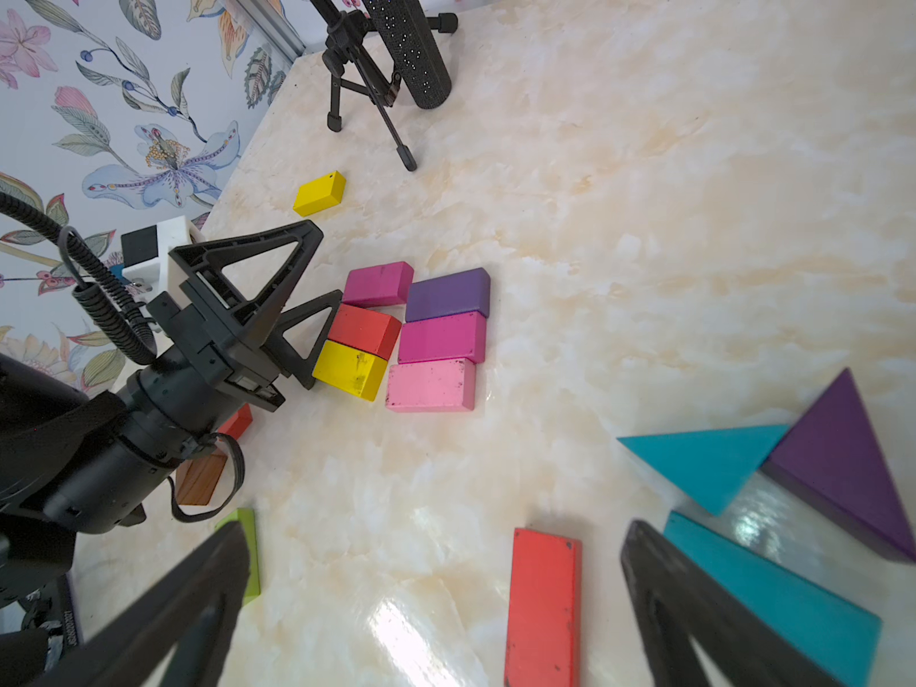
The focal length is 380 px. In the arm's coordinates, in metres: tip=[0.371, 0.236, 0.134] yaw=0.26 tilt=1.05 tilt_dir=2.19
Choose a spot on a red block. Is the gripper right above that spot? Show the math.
Red block: pixel (544, 607)
Where the gripper would land: (556, 548)
Gap right in the image ~ -0.009 m
Gap up in the image ~ -0.021 m
Image right, in the arm's axes = (cos(yaw), sin(yaw)) = (cos(0.26), sin(0.26)) = (0.966, 0.257)
Image up, in the arm's axes = (-sin(yaw), cos(yaw)) = (-0.257, 0.966)
Move = gap right * image right + gap up * image up = -0.009 * (0.966, 0.257) + (-0.021) * (-0.257, 0.966) = (-0.003, -0.023) m
New position = tip + move = (0.371, 0.236) + (-0.003, -0.023) = (0.368, 0.213) m
Length of the move = sqrt((-0.003)**2 + (-0.023)**2) = 0.023 m
Lined up (within 0.02 m)? 0.023 >= 0.02, so no
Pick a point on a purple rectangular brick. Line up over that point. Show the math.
Purple rectangular brick: pixel (452, 294)
Where the gripper would land: (556, 548)
Gap right in the image ~ -0.050 m
Gap up in the image ~ 0.143 m
Image right, in the arm's axes = (cos(yaw), sin(yaw)) = (cos(0.26), sin(0.26)) = (0.966, 0.257)
Image up, in the arm's axes = (-sin(yaw), cos(yaw)) = (-0.257, 0.966)
Move = gap right * image right + gap up * image up = -0.050 * (0.966, 0.257) + 0.143 * (-0.257, 0.966) = (-0.085, 0.125) m
New position = tip + move = (0.371, 0.236) + (-0.085, 0.125) = (0.286, 0.361) m
Length of the move = sqrt((-0.085)**2 + 0.125**2) = 0.151 m
Lined up already (within 0.02 m)? 0.151 >= 0.02, so no
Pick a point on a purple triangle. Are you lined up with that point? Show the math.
Purple triangle: pixel (826, 461)
Where the gripper would land: (556, 548)
Gap right in the image ~ 0.100 m
Gap up in the image ~ 0.026 m
Image right, in the arm's axes = (cos(yaw), sin(yaw)) = (cos(0.26), sin(0.26)) = (0.966, 0.257)
Image up, in the arm's axes = (-sin(yaw), cos(yaw)) = (-0.257, 0.966)
Move = gap right * image right + gap up * image up = 0.100 * (0.966, 0.257) + 0.026 * (-0.257, 0.966) = (0.090, 0.051) m
New position = tip + move = (0.371, 0.236) + (0.090, 0.051) = (0.461, 0.287) m
Length of the move = sqrt(0.090**2 + 0.051**2) = 0.103 m
Lined up (within 0.02 m)? 0.103 >= 0.02, so no
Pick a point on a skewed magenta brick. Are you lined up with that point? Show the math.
Skewed magenta brick: pixel (379, 284)
Where the gripper would land: (556, 548)
Gap right in the image ~ -0.115 m
Gap up in the image ~ 0.171 m
Image right, in the arm's axes = (cos(yaw), sin(yaw)) = (cos(0.26), sin(0.26)) = (0.966, 0.257)
Image up, in the arm's axes = (-sin(yaw), cos(yaw)) = (-0.257, 0.966)
Move = gap right * image right + gap up * image up = -0.115 * (0.966, 0.257) + 0.171 * (-0.257, 0.966) = (-0.155, 0.136) m
New position = tip + move = (0.371, 0.236) + (-0.155, 0.136) = (0.216, 0.372) m
Length of the move = sqrt((-0.155)**2 + 0.136**2) = 0.206 m
Lined up (within 0.02 m)? 0.206 >= 0.02, so no
